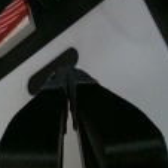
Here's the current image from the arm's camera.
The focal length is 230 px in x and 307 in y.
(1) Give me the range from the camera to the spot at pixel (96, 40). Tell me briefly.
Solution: 309 millimetres or so.
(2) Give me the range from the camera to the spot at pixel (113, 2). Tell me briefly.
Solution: 310 millimetres or so.
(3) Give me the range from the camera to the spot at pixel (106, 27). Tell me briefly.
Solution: 307 millimetres or so.
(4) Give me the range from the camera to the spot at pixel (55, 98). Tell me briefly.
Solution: 102 millimetres or so.
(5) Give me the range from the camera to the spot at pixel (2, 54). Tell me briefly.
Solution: 352 millimetres or so.
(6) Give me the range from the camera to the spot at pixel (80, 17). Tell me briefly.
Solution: 323 millimetres or so.
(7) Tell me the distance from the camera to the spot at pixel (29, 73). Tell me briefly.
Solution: 335 millimetres or so.
